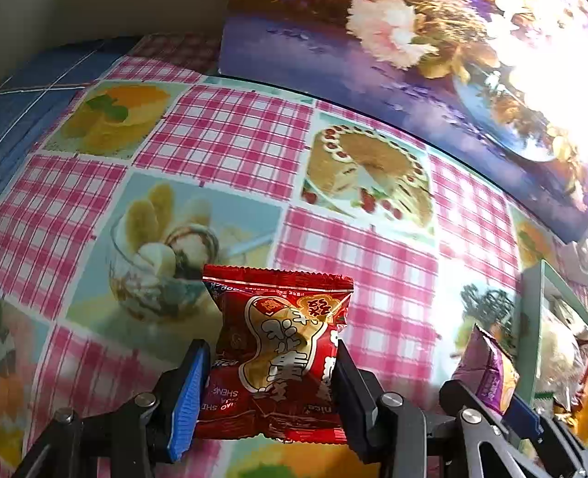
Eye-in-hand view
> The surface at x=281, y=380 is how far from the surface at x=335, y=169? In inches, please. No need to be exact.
~7in
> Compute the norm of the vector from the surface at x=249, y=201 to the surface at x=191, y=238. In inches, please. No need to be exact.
~2in
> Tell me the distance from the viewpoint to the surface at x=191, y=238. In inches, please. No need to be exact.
~7in
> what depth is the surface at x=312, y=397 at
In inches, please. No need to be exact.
~3in
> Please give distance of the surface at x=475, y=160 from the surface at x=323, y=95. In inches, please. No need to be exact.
~7in
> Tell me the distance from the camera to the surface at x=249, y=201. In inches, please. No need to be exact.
~7in
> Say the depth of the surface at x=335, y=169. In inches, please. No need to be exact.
~9in
